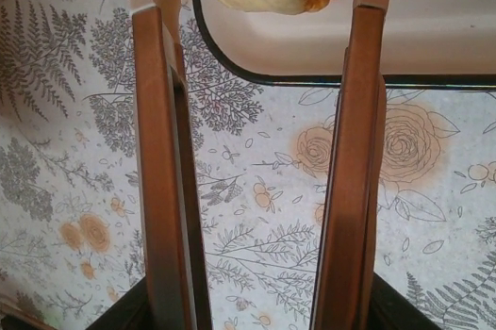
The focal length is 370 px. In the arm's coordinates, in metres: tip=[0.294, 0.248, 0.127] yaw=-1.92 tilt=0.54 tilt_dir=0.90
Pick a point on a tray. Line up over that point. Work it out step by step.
Tray: at (469, 23)
Going straight down, the gripper lands at: (258, 279)
Offset right in the picture ≈ 0.037 m
Offset up in the picture ≈ 0.064 m
Picture right, in the arm's axes = (cos(yaw), sin(yaw)) = (cos(-1.92), sin(-1.92)) = (-0.342, -0.940)
Picture up, in the arm's axes = (-sin(yaw), cos(yaw)) = (0.940, -0.342)
Move = offset right × picture right + offset up × picture up = 0.037 × (-0.342, -0.940) + 0.064 × (0.940, -0.342) = (0.048, -0.057) m
New position = tip + move = (0.294, 0.248) + (0.048, -0.057) = (0.342, 0.191) m
Distance to move = √(0.048² + (-0.057)²) = 0.075 m
Lined up before the move (within 0.02 m)? 0.075 ≥ 0.02, so no
